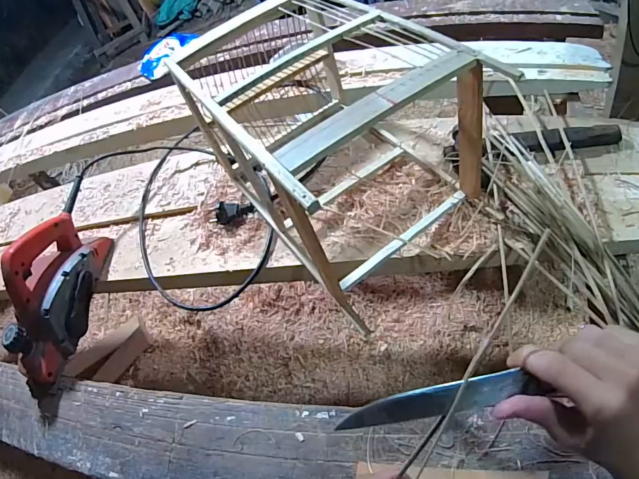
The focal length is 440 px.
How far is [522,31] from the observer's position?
870mm

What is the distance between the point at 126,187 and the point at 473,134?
0.587 metres

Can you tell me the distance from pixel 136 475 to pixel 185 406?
0.108 metres

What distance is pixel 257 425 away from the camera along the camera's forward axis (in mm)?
427

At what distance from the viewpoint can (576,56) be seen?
2.123ft

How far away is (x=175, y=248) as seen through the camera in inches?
24.59

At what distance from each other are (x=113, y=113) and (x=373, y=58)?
0.593m

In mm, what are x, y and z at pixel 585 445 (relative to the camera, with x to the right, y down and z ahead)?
(172, 132, 220)

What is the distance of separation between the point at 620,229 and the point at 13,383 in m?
0.914

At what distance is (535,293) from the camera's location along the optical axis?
0.917m

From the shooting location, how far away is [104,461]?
43.5 cm

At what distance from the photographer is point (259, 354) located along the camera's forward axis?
89.9cm

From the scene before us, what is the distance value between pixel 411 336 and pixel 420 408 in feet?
2.204

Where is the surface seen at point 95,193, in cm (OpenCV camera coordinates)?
(-42.4, -9.2, 74.4)

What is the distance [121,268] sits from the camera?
2.063ft

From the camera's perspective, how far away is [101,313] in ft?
3.597

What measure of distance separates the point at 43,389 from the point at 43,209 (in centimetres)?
43.0

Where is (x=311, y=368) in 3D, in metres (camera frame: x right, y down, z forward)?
(-0.017, 0.265, 0.869)
